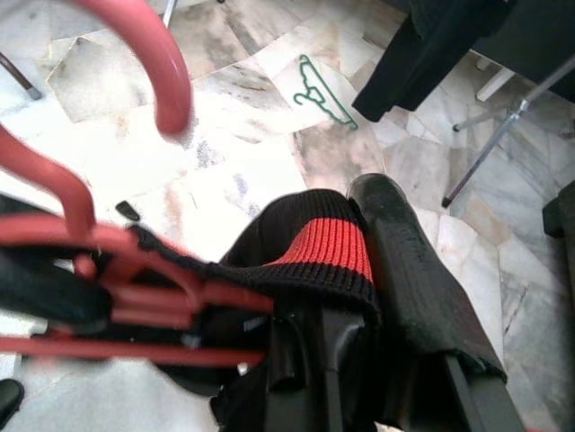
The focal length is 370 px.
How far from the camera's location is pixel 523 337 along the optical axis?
1067 millimetres

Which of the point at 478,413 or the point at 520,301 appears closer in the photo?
the point at 478,413

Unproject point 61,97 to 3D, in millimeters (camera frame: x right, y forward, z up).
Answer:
(-629, 1003, 314)

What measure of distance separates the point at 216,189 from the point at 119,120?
34.1 centimetres

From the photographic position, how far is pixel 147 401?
751 mm

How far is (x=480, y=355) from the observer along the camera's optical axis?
7.9 cm

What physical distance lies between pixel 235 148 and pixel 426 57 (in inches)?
23.99

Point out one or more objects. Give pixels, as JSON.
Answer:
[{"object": "red band", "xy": [327, 247]}]

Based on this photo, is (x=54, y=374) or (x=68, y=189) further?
(x=54, y=374)

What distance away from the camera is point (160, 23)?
0.080m

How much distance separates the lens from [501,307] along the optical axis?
1.095 meters

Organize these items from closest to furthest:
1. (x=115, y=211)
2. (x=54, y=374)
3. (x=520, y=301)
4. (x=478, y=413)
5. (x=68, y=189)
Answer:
(x=478, y=413) < (x=68, y=189) < (x=54, y=374) < (x=115, y=211) < (x=520, y=301)

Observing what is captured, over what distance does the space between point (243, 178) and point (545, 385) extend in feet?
3.379

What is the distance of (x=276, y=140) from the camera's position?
1.140 metres

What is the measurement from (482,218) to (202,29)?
1184 millimetres

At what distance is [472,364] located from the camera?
0.077 meters

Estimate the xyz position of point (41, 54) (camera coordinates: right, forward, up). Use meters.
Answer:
(-0.714, 1.048, 0.453)

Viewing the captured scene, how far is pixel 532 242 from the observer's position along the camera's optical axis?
1262 millimetres
